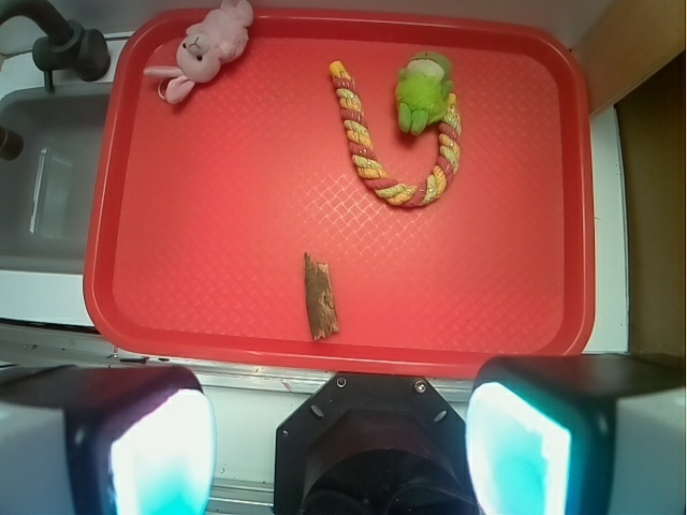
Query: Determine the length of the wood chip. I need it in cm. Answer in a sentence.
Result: I'd say 6.1cm.
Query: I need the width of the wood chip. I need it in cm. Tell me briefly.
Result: Approximately 2.0cm.
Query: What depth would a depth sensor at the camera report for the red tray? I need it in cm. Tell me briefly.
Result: Depth: 29.1cm.
